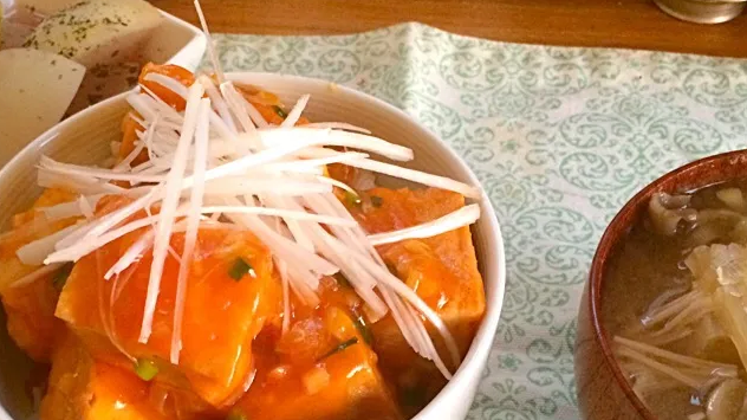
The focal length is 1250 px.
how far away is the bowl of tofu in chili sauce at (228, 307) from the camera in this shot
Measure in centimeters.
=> Its depth is about 29.1 cm.
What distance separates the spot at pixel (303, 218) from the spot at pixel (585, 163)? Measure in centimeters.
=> Roughly 16.4 cm in a straight line.
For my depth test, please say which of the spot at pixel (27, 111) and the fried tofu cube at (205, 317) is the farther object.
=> The spot at pixel (27, 111) is further away.
